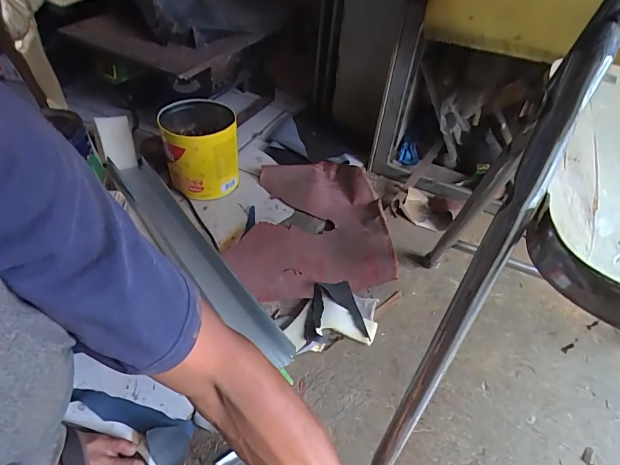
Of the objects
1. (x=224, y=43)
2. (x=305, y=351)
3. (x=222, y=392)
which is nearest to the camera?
(x=222, y=392)

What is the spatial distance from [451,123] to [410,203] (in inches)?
8.11

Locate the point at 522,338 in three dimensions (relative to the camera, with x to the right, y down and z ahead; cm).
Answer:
(37.1, 18.4, 67.8)

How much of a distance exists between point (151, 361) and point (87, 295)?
0.224ft

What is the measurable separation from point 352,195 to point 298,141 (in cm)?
19.0

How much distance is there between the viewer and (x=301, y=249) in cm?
75.3

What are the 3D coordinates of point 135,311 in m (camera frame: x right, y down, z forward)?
(-0.109, 0.050, 0.243)

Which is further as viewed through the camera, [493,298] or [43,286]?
[493,298]

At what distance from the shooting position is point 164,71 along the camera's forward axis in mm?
696

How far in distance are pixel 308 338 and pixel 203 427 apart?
19.7 cm

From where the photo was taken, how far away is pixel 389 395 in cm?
59.3

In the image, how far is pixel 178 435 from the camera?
52.5cm

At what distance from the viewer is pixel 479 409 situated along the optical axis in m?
0.588

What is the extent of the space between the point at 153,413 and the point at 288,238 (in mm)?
375

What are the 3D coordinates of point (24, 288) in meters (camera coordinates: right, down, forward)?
(-0.147, 0.029, 0.200)

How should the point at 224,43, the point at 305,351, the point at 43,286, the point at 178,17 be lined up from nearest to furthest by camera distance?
the point at 43,286, the point at 305,351, the point at 178,17, the point at 224,43

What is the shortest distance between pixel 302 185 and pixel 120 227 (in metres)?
0.679

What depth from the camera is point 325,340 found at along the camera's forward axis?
0.639 meters

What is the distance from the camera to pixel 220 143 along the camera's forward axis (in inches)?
29.50

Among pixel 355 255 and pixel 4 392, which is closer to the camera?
pixel 4 392

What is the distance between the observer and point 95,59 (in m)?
0.788

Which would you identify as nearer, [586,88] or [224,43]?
[586,88]

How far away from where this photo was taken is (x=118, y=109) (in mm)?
975
